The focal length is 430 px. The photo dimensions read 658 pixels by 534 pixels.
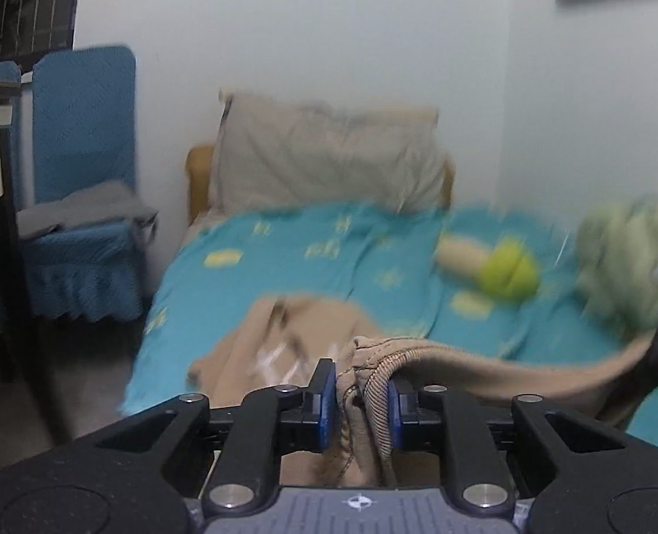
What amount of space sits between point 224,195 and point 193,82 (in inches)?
17.25

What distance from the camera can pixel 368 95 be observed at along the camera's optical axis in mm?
1405

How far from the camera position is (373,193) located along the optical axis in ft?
4.101

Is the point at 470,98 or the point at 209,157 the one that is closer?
the point at 209,157

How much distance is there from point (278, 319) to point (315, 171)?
0.852m

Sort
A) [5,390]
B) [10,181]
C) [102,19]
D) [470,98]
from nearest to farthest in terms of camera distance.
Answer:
[10,181], [5,390], [102,19], [470,98]

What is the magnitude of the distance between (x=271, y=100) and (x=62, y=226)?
2.332ft

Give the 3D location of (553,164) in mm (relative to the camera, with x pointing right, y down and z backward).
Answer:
(751, -350, -1291)

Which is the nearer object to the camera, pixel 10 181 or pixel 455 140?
pixel 10 181

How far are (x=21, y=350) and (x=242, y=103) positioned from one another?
2.939 ft

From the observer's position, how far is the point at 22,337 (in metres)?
0.728

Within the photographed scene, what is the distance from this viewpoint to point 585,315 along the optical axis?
65.4 cm

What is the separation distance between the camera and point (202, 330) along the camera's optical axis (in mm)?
593

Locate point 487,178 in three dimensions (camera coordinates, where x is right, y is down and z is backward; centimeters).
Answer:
(61.7, -34.7, -158.9)

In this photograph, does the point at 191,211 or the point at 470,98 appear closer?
the point at 191,211

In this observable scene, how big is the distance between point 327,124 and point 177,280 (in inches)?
29.06

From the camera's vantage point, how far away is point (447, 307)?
2.215 ft

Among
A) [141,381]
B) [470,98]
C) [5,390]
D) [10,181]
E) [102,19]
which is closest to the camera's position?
[141,381]

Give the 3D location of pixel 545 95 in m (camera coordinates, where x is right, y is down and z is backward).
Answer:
(0.743, -0.603, -1.283)

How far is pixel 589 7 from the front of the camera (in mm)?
987

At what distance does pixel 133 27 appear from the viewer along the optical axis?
118.7 cm

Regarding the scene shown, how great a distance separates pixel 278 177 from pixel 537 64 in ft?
3.303

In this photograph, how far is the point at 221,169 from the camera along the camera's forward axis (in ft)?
3.943
